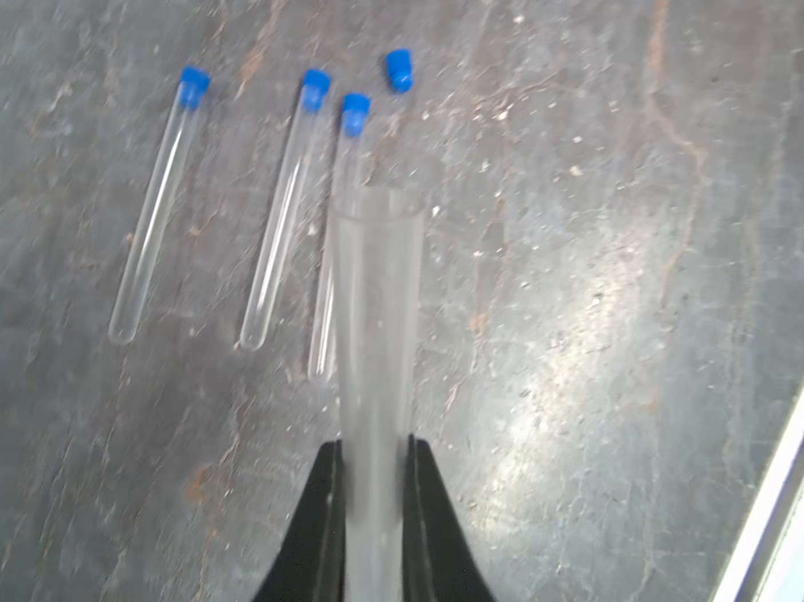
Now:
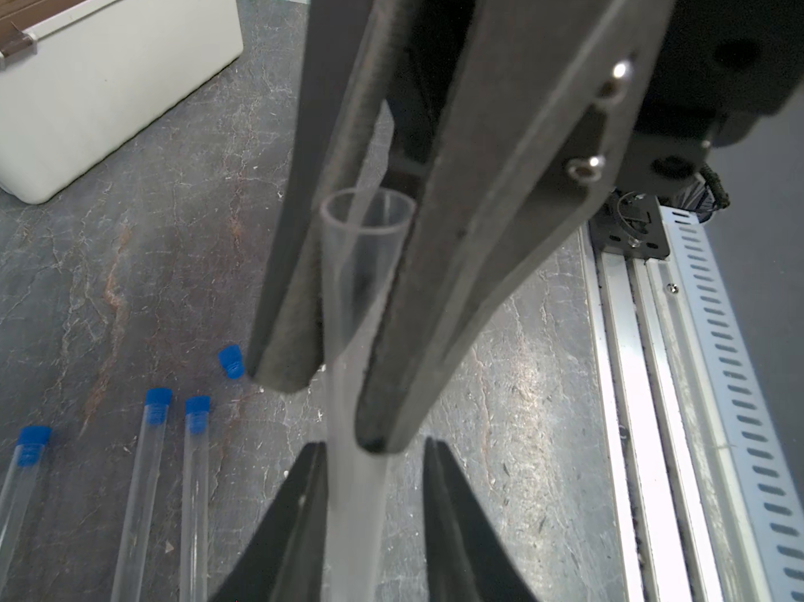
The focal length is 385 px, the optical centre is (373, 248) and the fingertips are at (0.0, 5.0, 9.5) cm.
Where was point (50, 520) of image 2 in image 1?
[209, 166]
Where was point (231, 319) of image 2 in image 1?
[405, 23]
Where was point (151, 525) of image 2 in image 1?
[299, 205]
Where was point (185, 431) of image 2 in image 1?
[340, 128]
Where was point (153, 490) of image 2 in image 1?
[303, 175]
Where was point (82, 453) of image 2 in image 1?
[238, 115]
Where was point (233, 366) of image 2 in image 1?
[401, 76]
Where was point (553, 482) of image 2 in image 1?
[738, 332]
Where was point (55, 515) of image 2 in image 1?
[214, 163]
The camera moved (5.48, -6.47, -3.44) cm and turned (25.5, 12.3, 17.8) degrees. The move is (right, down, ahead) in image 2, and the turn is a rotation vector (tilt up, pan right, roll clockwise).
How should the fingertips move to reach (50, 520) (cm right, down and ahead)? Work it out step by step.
In image 1: (209, 166)
Lens distortion: small, but non-square pixels can throw off triangulation
Depth ≈ 23.8 cm
Right of the camera ≈ -20.0 cm
Down from the camera ≈ 15.8 cm
From the fingertips = (right, down, depth) - fingertips = (-20.0, 15.8, 23.8) - (0.0, 5.0, 9.5) = (-20.0, 10.8, 14.3) cm
Is that point where the fingertips would close? no
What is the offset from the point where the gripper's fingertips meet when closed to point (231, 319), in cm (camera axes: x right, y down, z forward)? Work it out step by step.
In image 1: (405, 23)
Lens distortion: small, but non-square pixels can throw off triangulation
Depth ≈ 31.7 cm
Right of the camera ≈ -11.6 cm
Down from the camera ≈ 5.5 cm
From the fingertips = (right, down, depth) - fingertips = (-11.6, 5.5, 31.7) - (0.0, 5.0, 9.5) = (-11.6, 0.5, 22.2) cm
Is that point where the fingertips would close? no
